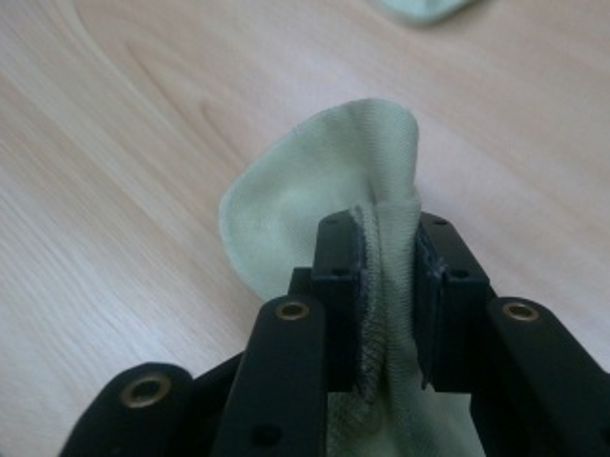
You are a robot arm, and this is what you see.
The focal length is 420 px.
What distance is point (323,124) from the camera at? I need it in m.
The depth is 0.115 m.

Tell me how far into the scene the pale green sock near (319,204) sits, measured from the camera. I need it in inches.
Close to 4.5 in.

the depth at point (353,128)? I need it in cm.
11.4 cm or so.

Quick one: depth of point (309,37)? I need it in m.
It's roughly 0.182 m from the lens.

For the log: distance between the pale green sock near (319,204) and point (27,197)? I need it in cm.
Roughly 11.7 cm.

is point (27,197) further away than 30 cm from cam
No.

